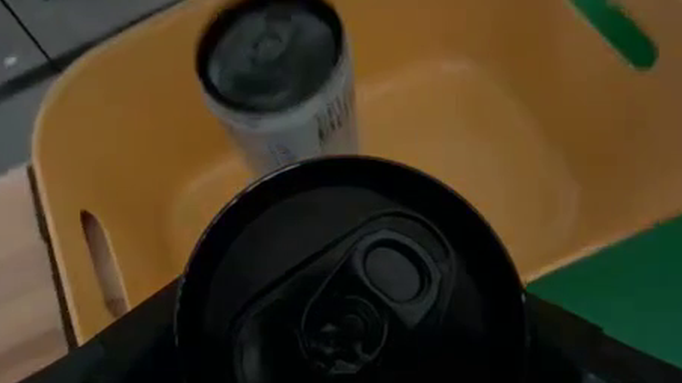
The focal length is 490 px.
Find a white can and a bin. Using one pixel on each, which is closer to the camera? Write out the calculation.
White can: at (275, 67), depth ≈ 16.8 cm
Bin: at (590, 137), depth ≈ 26.3 cm
Compare the depths: 16.8 < 26.3
Answer: white can
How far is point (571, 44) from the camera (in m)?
0.251
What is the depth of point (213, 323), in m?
0.083
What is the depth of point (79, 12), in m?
1.506
